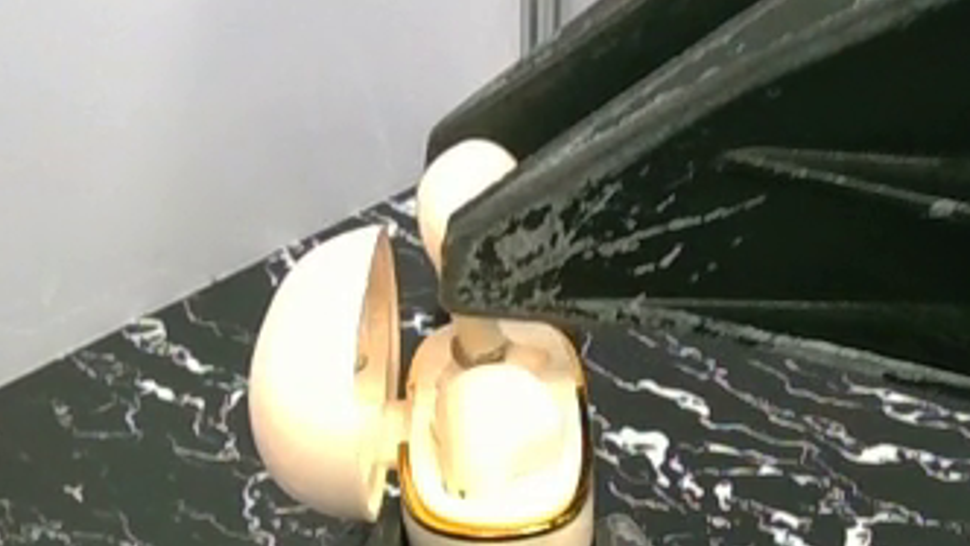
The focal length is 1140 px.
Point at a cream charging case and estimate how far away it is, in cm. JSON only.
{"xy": [501, 544], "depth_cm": 12.4}
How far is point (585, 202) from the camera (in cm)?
13.1
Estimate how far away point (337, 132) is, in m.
0.890
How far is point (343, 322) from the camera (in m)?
0.129
